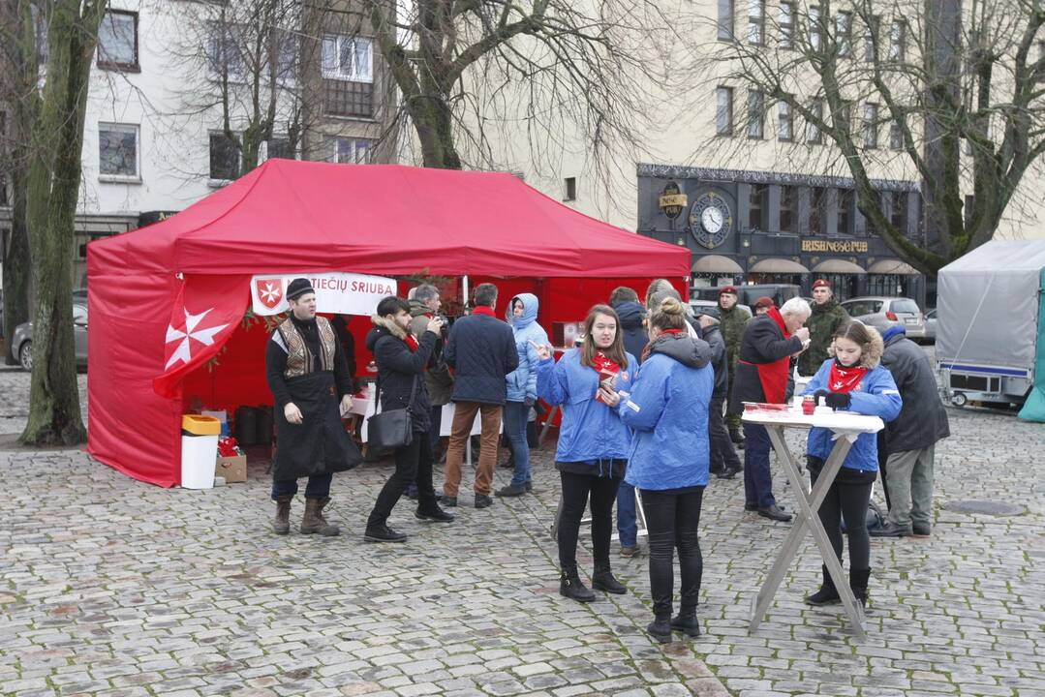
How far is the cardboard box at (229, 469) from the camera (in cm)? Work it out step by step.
Edges: (215, 469), (247, 469)
Real size ≈ 29.0 cm
Size in pixels = 247 - 215 = 32 px
Focal length ≈ 1130 px
Distance from the camera = focal length * real size / size in pixels = 1130 * 29.0 / 32 = 1024.1 cm
